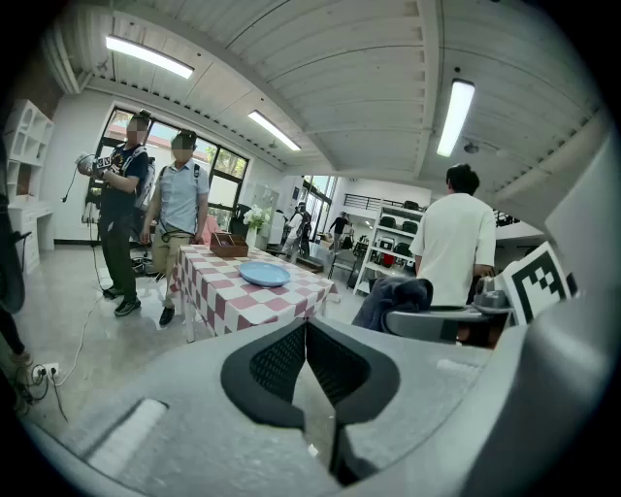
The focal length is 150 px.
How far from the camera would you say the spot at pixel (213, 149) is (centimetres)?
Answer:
279.8
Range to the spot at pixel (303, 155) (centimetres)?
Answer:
351.8
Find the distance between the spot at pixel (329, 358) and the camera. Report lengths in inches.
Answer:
2.9
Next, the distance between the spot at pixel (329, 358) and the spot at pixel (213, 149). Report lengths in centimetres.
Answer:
426.3
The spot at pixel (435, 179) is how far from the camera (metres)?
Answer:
2.409
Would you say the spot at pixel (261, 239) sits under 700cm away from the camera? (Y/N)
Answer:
Y
